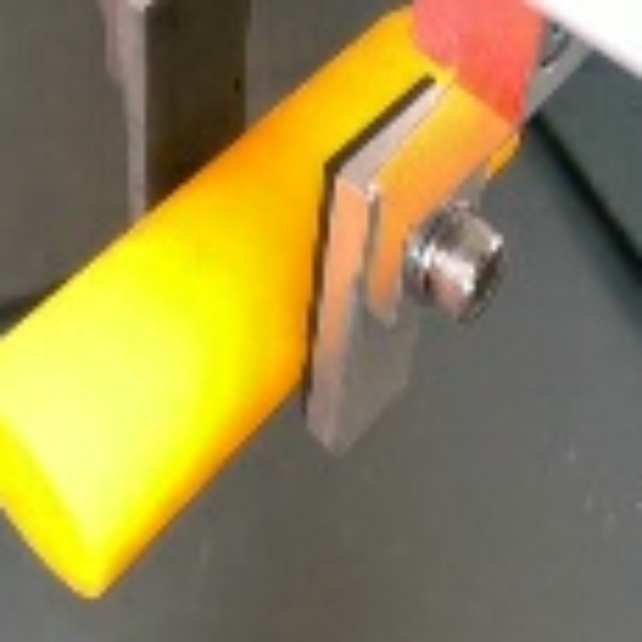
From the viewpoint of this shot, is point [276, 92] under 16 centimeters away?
no

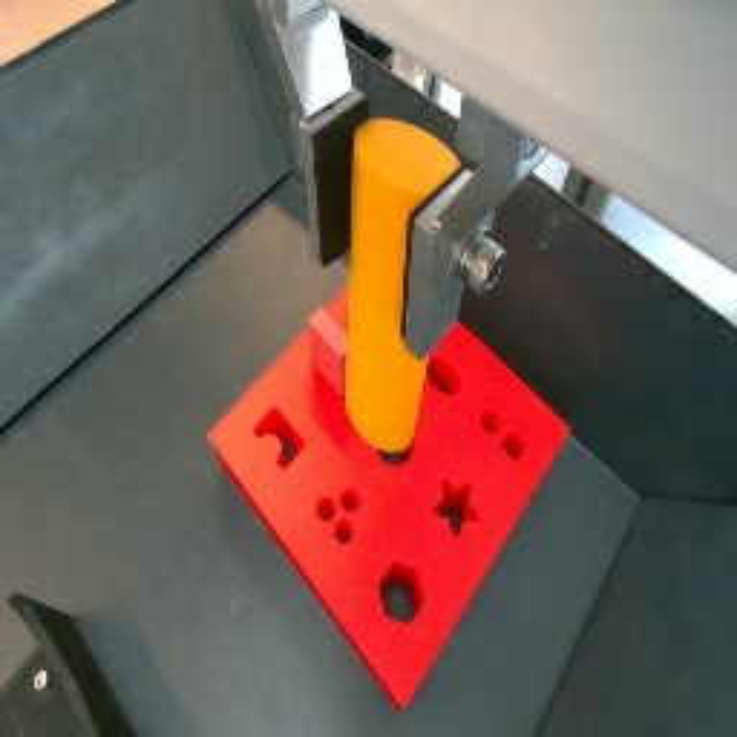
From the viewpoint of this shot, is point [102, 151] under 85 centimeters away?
yes

